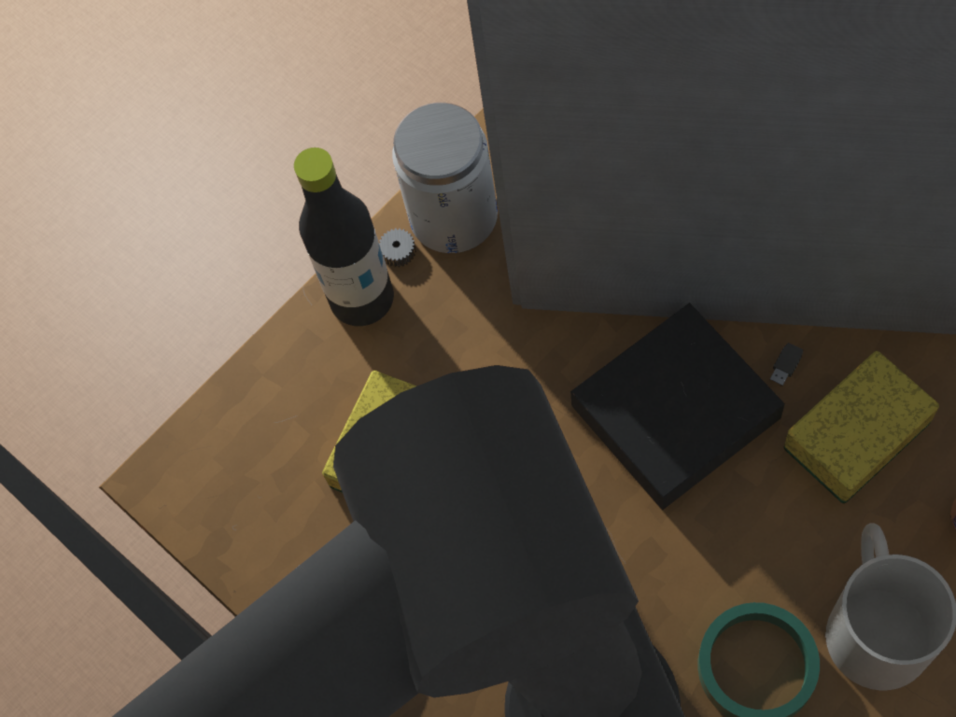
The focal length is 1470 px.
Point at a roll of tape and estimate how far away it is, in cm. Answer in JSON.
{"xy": [776, 619], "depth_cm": 116.9}
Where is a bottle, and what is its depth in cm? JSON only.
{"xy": [342, 243], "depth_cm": 119.1}
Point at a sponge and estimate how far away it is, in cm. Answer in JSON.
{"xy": [860, 427], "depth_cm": 120.3}
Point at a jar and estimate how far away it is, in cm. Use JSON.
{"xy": [445, 176], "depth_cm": 122.5}
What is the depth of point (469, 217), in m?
1.289
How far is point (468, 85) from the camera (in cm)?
213.7
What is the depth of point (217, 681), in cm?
64.5
